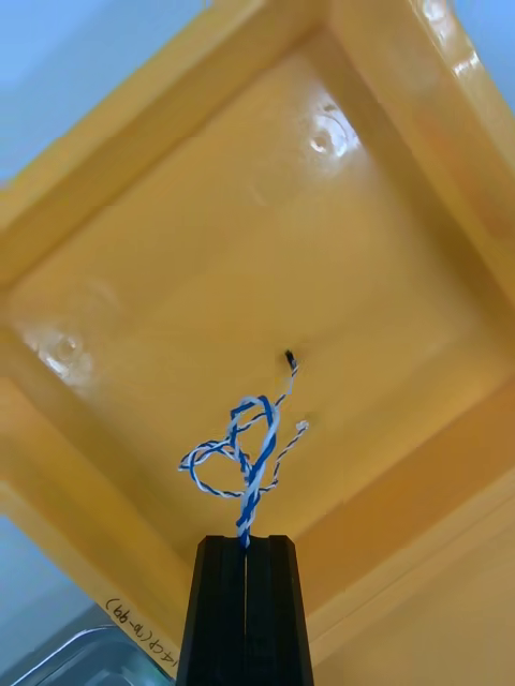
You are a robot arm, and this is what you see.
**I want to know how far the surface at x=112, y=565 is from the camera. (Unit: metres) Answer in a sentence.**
Relative to the camera, the surface at x=112, y=565 sits at a depth of 0.253 m.

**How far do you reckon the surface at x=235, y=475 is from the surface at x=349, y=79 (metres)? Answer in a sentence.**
The 3D distance between the surface at x=235, y=475 and the surface at x=349, y=79 comes to 0.274 m.

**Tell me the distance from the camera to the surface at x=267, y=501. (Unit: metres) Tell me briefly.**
The surface at x=267, y=501 sits 0.310 m from the camera.

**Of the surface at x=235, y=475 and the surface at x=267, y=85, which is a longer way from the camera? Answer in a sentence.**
Of the surface at x=235, y=475 and the surface at x=267, y=85, the one with the larger depth is the surface at x=235, y=475.

